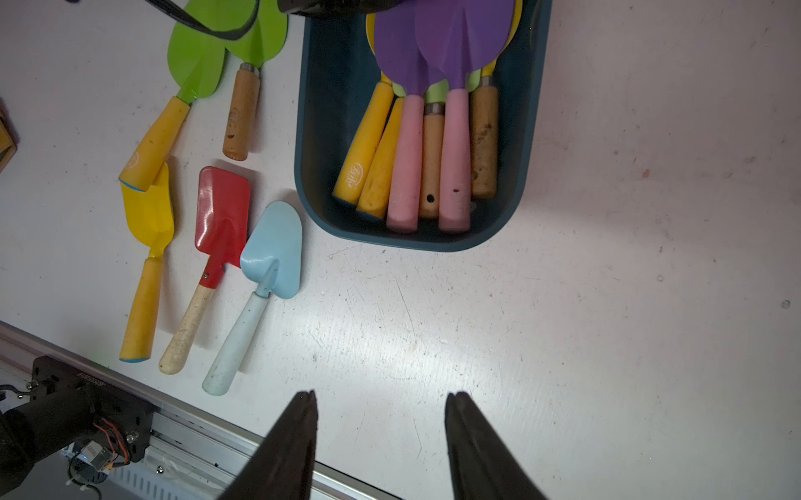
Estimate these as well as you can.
[request] If the pale blue shovel at (271, 254) were turned to face away from the pink handle at (454, 171), which way would it face in the image, left or right?
[reply] left
[request] Moving straight at a fixed speed, which of the yellow blade at (148, 209) or the pink handle at (454, 171) would take the camera more seconds to touch?
[reply] the yellow blade
[request] Should a gripper that must stay clear of the pink handle at (454, 171) avoid moving right from the yellow blade at (148, 209), as seen by the camera?
[reply] yes
[request] To line up the gripper with the purple shovel at (460, 28), which way, left or right, should the gripper be moved in the camera's view?
[reply] right
[request] Seen from the wrist camera, if the gripper carried a box over to the pale blue shovel at (271, 254), which way would the gripper move, right or left?
[reply] left
[request] Looking at a see-through print of this image from the printed side, is the purple shovel at (460, 28) to the right or left of the yellow blade at (148, 209)?
[reply] right
